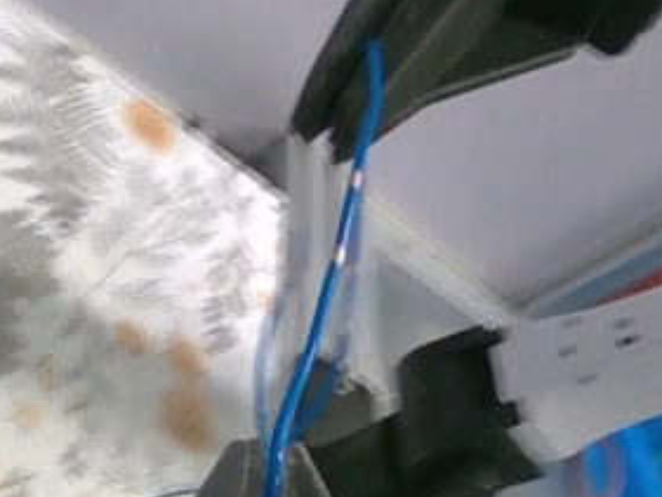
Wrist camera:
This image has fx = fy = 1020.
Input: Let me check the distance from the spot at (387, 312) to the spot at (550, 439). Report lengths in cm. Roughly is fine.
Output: 28cm
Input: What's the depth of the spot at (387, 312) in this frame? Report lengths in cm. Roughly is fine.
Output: 79cm
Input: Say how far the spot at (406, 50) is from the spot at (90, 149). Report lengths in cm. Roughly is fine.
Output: 49cm
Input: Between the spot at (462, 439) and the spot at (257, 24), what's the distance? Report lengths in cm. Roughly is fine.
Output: 37cm
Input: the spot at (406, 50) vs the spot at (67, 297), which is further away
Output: the spot at (67, 297)
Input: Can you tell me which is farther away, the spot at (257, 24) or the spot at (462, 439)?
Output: the spot at (257, 24)
